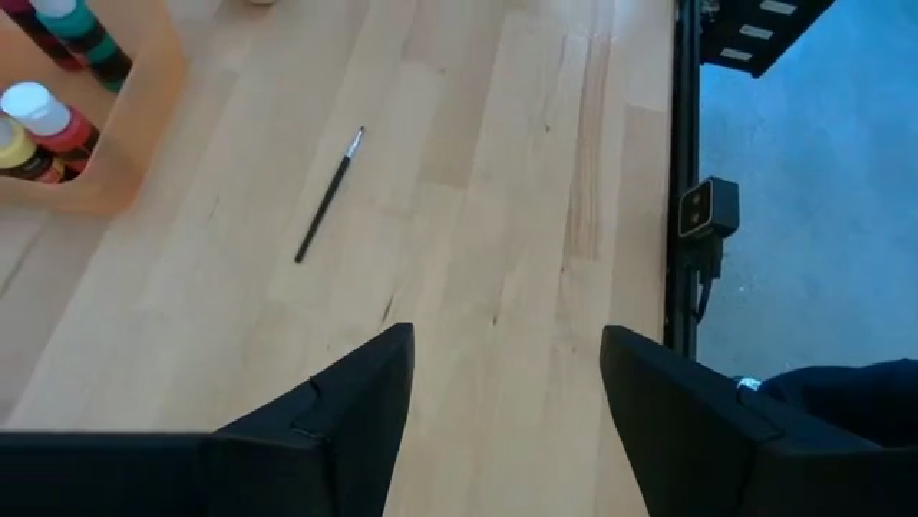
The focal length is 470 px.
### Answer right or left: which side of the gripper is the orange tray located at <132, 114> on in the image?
Left.

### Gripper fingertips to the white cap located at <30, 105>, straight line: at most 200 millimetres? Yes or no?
No.

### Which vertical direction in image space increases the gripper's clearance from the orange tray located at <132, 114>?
Down.

